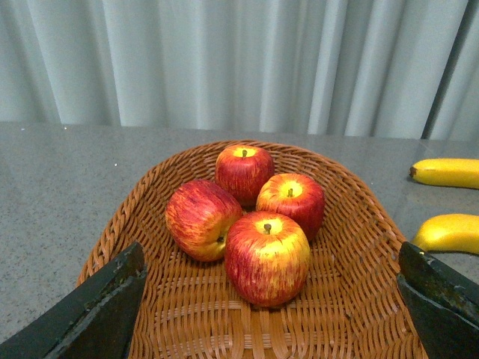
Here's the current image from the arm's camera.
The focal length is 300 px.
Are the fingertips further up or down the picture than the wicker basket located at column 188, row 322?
up
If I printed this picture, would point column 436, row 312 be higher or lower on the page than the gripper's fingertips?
lower
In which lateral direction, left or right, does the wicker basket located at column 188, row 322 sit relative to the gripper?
left
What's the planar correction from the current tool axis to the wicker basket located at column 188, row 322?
left: 4.9 cm, then down: 14.4 cm
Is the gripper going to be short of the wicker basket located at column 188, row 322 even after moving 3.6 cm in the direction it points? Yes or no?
yes
